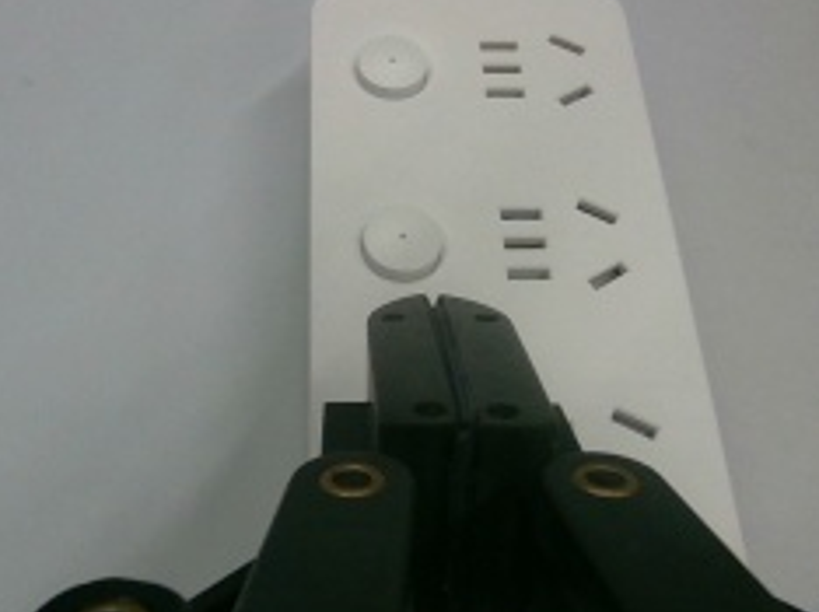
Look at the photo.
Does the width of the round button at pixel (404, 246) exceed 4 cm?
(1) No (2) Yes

(1)

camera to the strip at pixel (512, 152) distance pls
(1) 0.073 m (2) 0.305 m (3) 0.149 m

(3)

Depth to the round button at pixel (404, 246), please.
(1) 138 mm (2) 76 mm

(1)

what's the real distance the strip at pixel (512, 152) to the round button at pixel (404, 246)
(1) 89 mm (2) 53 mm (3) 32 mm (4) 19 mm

(3)

